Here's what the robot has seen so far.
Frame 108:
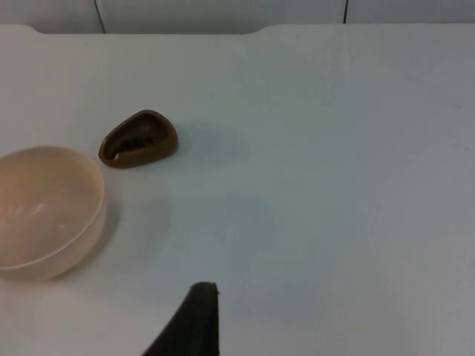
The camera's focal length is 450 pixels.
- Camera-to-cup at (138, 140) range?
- 538 mm
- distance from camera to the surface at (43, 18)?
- 761 mm
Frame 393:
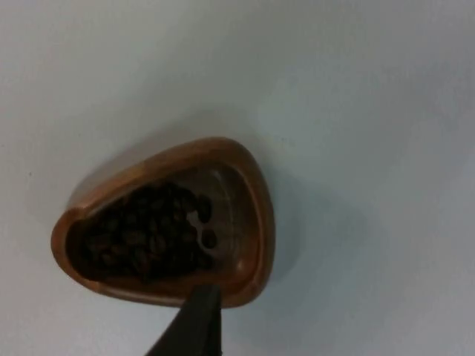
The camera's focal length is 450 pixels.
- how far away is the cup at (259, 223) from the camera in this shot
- 202 mm
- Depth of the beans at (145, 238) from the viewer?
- 203 mm
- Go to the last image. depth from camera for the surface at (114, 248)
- 202 mm
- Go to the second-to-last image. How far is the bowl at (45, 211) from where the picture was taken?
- 502 mm
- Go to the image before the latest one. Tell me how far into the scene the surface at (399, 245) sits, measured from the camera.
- 450 mm
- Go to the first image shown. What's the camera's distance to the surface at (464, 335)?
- 388 mm
